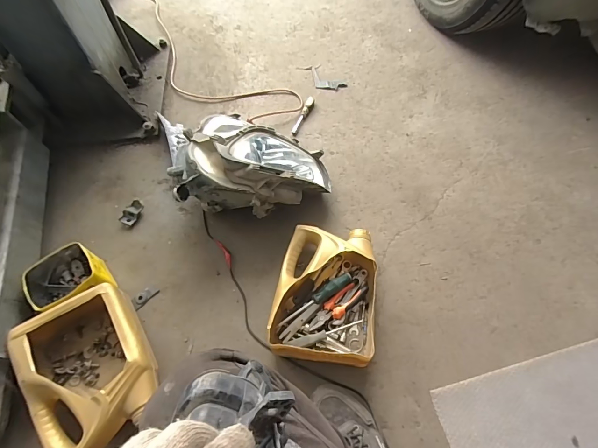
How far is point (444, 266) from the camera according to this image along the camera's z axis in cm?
78.4

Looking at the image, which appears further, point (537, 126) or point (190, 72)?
point (190, 72)

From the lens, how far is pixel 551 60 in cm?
111.2

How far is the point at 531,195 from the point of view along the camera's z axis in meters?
0.88

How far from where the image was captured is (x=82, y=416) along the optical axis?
1.970ft

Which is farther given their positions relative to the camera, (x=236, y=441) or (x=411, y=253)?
(x=411, y=253)

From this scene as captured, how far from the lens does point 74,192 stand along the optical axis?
992mm

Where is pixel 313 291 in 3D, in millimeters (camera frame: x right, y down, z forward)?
(34, 153, 761)

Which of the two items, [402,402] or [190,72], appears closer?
[402,402]

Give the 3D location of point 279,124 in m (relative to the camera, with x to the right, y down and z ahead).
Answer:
(-0.060, -0.320, 1.081)

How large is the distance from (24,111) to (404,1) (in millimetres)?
1419

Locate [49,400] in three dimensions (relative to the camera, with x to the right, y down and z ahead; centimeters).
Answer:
(-45.0, 32.0, 62.7)

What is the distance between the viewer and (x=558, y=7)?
0.91 metres

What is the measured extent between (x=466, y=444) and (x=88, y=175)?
115.7 cm

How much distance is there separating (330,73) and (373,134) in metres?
0.33

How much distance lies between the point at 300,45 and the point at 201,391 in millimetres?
1305

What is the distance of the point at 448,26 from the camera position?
1181mm

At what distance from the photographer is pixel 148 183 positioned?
3.156ft

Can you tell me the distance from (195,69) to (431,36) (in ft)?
2.92

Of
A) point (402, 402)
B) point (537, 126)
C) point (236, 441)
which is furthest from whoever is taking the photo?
point (537, 126)

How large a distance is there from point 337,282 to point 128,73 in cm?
100.3

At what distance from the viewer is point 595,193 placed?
33.81 inches

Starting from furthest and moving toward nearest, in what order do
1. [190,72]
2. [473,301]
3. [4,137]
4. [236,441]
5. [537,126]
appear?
1. [190,72]
2. [537,126]
3. [4,137]
4. [473,301]
5. [236,441]
